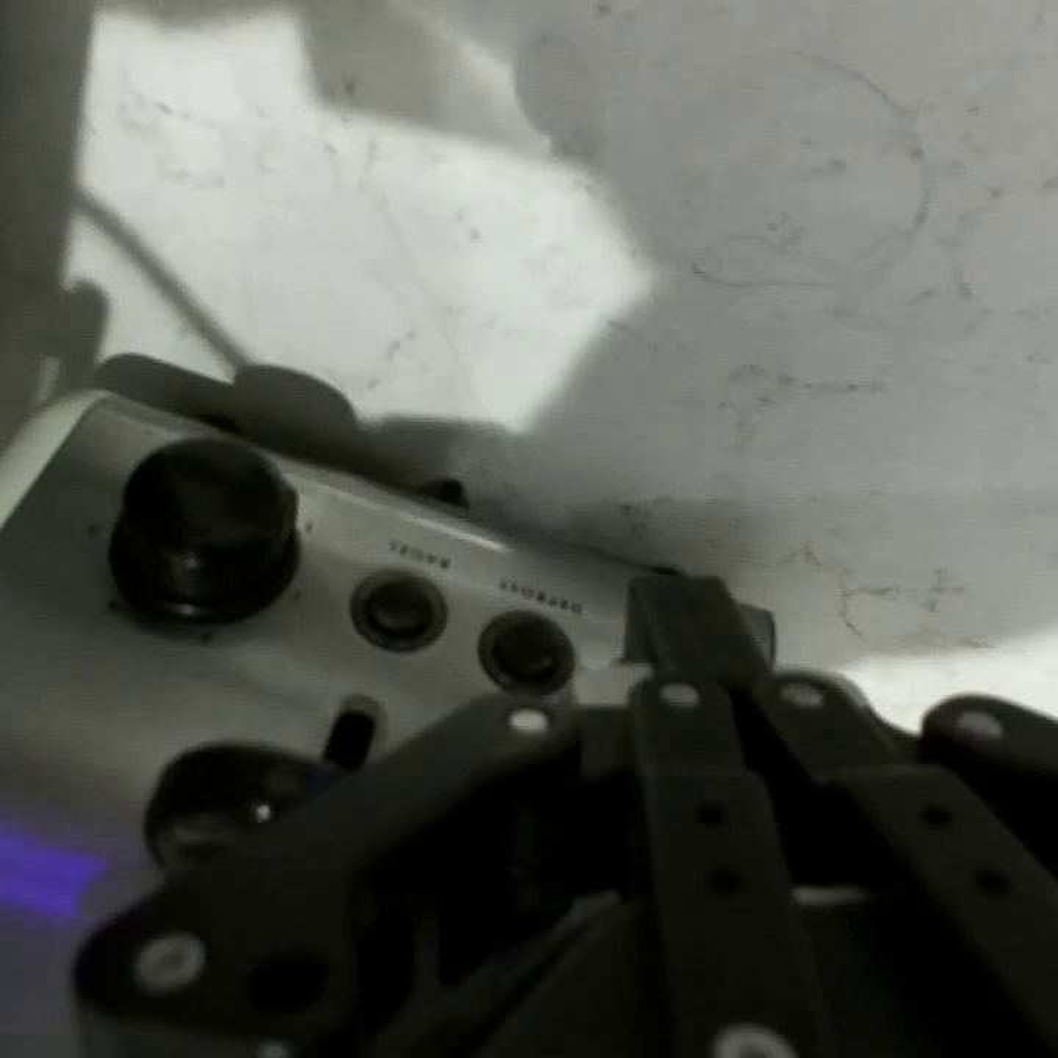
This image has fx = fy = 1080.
**Question:** Width across the black knob @ (206,548), please. Roughly is fine.
**Answer:** ~27 mm

**Question:** What distance separates the black knob @ (206,548) from the camera? Roughly is fine.
**Answer:** ~163 mm

